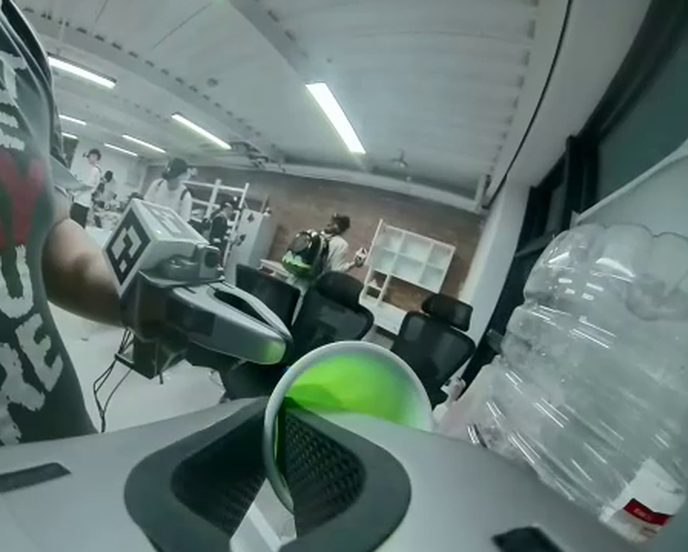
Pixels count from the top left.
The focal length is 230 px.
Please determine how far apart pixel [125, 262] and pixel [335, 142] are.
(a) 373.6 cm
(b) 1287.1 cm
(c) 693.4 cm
(a)
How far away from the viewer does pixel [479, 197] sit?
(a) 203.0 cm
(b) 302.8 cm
(b)
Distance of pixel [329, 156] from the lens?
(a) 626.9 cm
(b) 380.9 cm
(b)
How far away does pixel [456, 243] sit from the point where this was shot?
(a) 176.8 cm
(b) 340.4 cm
(b)
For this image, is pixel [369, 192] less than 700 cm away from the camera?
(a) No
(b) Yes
(b)
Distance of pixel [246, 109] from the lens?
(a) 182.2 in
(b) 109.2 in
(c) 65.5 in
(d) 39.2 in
(b)
